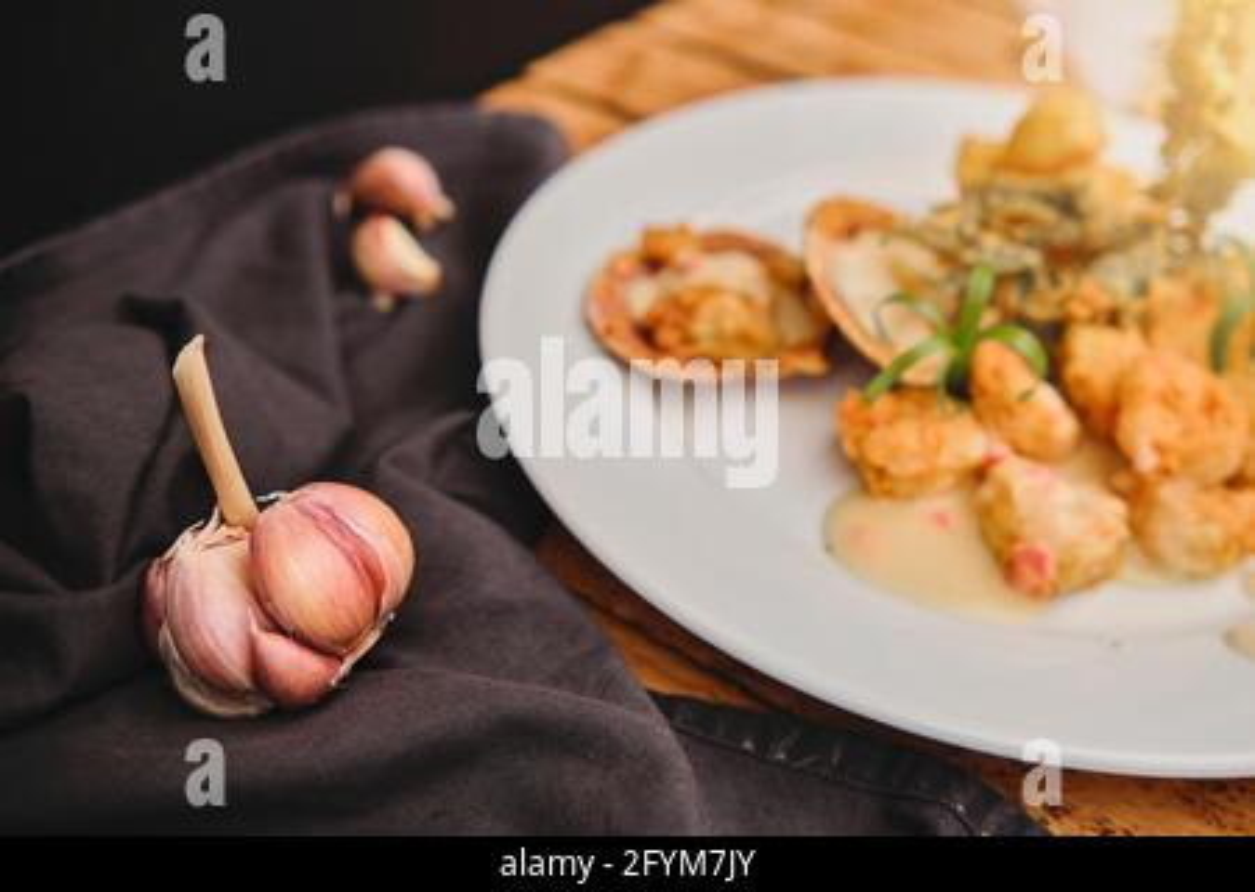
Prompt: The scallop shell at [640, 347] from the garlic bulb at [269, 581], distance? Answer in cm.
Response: 16.2

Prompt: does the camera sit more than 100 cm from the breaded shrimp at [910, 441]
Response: no

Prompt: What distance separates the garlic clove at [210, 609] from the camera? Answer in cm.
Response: 44.9

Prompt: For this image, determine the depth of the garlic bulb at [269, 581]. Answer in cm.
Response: 45.0

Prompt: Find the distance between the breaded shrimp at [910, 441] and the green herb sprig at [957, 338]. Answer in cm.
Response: 4.3

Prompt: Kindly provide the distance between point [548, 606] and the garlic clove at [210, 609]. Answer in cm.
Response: 8.7

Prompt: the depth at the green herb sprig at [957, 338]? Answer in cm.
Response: 56.3

